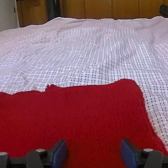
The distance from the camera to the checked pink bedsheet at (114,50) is 0.456 m.
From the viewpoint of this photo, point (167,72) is 0.319 m away.
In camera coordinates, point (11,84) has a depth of 0.360 m.
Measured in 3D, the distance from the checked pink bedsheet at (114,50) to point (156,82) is 0.194 m.
